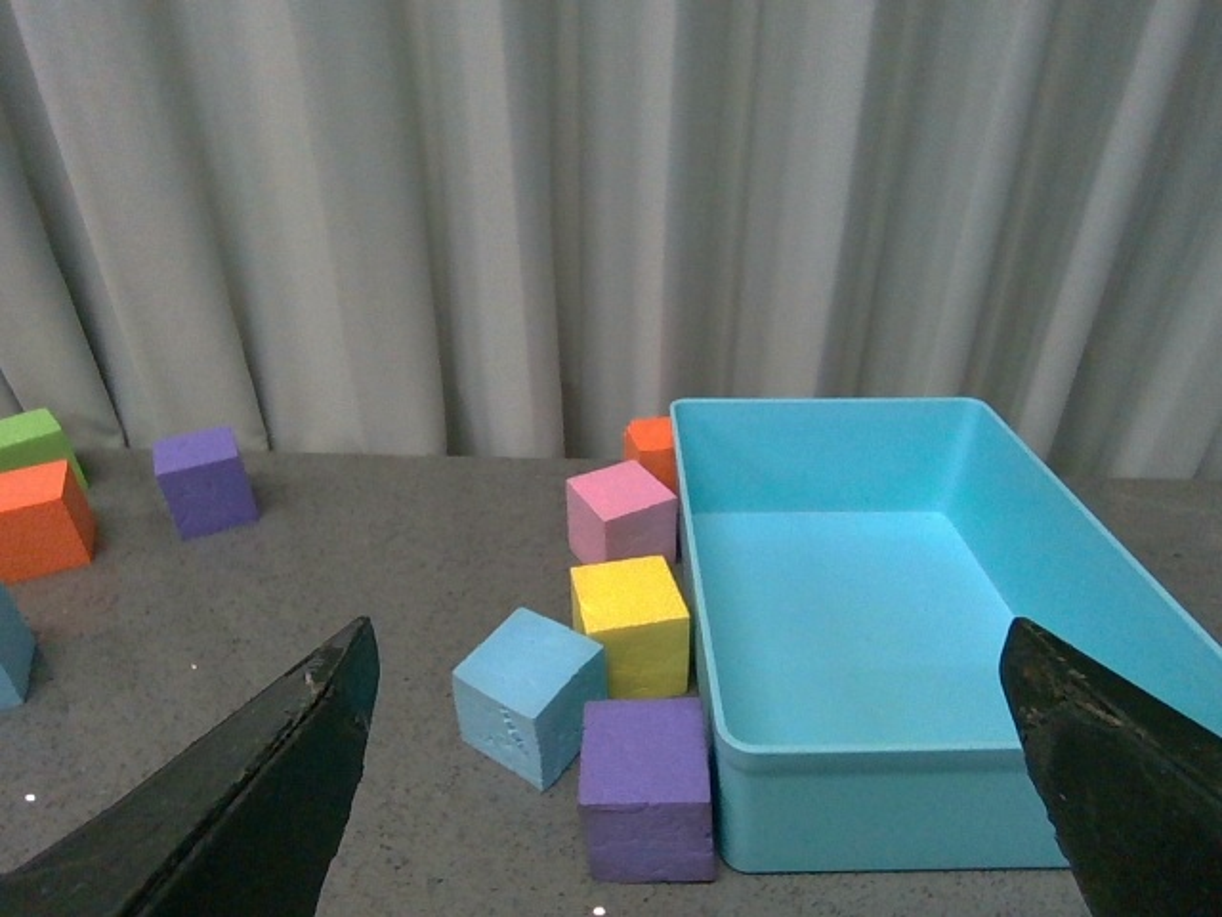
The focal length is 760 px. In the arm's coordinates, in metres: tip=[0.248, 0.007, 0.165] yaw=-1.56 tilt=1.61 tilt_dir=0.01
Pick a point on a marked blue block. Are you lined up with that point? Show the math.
Marked blue block: pixel (529, 692)
Going straight down, the gripper lands: below the picture
Gap right in the picture: about -0.057 m
Gap up in the picture: about 0.215 m
Picture right, in the arm's axes = (cos(yaw), sin(yaw)) = (cos(-1.56), sin(-1.56)) = (0.011, -1.000)
Picture up, in the arm's axes = (-sin(yaw), cos(yaw)) = (1.000, 0.011)
Move = gap right * picture right + gap up * picture up = -0.057 * (0.011, -1.000) + 0.215 * (1.000, 0.011) = (0.214, 0.059) m
New position = tip + move = (0.248, 0.007) + (0.214, 0.059) = (0.462, 0.066) m
Length of the move = sqrt(0.214^2 + 0.059^2) = 0.222 m
Lined up (within 0.02 m)? 0.222 >= 0.02, so no
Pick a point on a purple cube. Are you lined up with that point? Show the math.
Purple cube: pixel (644, 784)
Going straight down, the gripper lands: below the picture
Gap right in the picture: about 0.000 m
Gap up in the picture: about 0.156 m
Picture right, in the arm's axes = (cos(yaw), sin(yaw)) = (cos(-1.56), sin(-1.56)) = (0.011, -1.000)
Picture up, in the arm's axes = (-sin(yaw), cos(yaw)) = (1.000, 0.011)
Move = gap right * picture right + gap up * picture up = 0.000 * (0.011, -1.000) + 0.156 * (1.000, 0.011) = (0.156, 0.002) m
New position = tip + move = (0.248, 0.007) + (0.156, 0.002) = (0.404, 0.009) m
Length of the move = sqrt(0.156^2 + 0.002^2) = 0.156 m
Lined up (within 0.02 m)? 0.156 >= 0.02, so no
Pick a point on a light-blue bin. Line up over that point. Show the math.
Light-blue bin: pixel (879, 820)
Going straight down, the gripper lands: below the picture
Gap right in the picture: about 0.104 m
Gap up in the picture: about 0.146 m
Picture right, in the arm's axes = (cos(yaw), sin(yaw)) = (cos(-1.56), sin(-1.56)) = (0.011, -1.000)
Picture up, in the arm's axes = (-sin(yaw), cos(yaw)) = (1.000, 0.011)
Move = gap right * picture right + gap up * picture up = 0.104 * (0.011, -1.000) + 0.146 * (1.000, 0.011) = (0.147, -0.102) m
New position = tip + move = (0.248, 0.007) + (0.147, -0.102) = (0.395, -0.095) m
Length of the move = sqrt(0.147^2 + (-0.102)^2) = 0.179 m
Lined up before the move (within 0.02 m)? 0.179 >= 0.02, so no
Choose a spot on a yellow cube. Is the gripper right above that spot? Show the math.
Yellow cube: pixel (632, 625)
Going straight down, the gripper lands: below the picture
Gap right in the picture: about -0.003 m
Gap up in the picture: about 0.260 m
Picture right, in the arm's axes = (cos(yaw), sin(yaw)) = (cos(-1.56), sin(-1.56)) = (0.011, -1.000)
Picture up, in the arm's axes = (-sin(yaw), cos(yaw)) = (1.000, 0.011)
Move = gap right * picture right + gap up * picture up = -0.003 * (0.011, -1.000) + 0.260 * (1.000, 0.011) = (0.260, 0.006) m
New position = tip + move = (0.248, 0.007) + (0.260, 0.006) = (0.508, 0.013) m
Length of the move = sqrt(0.260^2 + 0.006^2) = 0.260 m
Lined up (within 0.02 m)? 0.260 >= 0.02, so no
